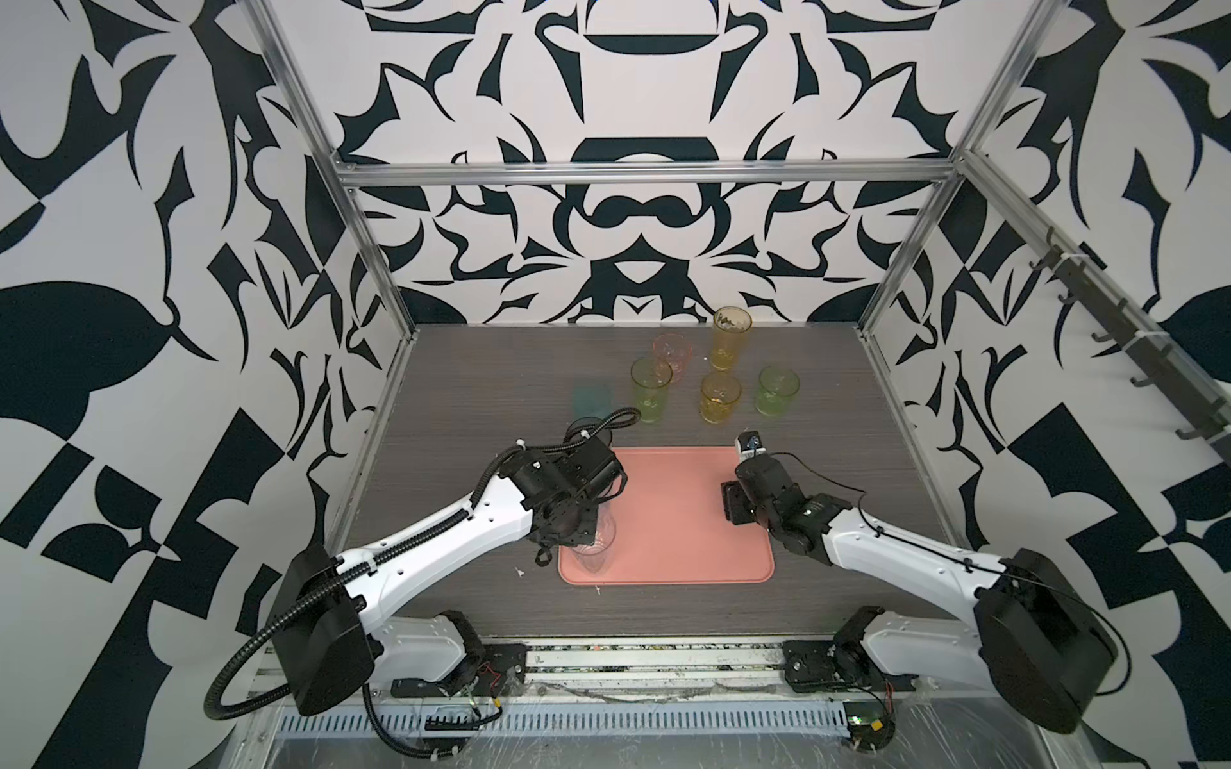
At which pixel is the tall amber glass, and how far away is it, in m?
(728, 346), 1.166 m
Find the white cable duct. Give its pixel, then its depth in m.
(659, 722), 0.716 m
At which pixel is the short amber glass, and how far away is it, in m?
(716, 405), 1.083 m
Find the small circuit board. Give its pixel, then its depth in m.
(870, 728), 0.714 m
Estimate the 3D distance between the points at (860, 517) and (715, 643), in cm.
35.5
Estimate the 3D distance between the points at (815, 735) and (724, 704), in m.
0.131
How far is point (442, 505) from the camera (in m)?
0.497
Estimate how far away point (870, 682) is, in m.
0.688
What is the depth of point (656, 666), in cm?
77.0
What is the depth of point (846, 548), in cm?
58.0
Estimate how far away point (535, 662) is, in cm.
76.5
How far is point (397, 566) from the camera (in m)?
0.439
